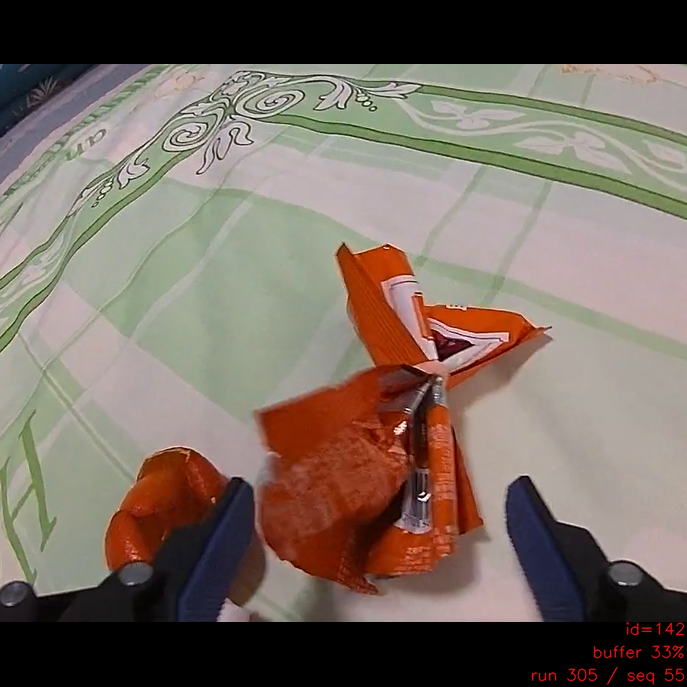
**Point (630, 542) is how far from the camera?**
12.5 centimeters

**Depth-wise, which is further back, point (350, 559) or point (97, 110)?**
point (97, 110)

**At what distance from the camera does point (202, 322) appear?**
23.7 centimeters

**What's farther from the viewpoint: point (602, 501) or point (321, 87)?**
point (321, 87)

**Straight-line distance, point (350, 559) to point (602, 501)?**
9.4 centimeters

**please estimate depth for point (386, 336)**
15.0 centimeters

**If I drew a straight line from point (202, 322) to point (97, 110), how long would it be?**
55.0 centimeters

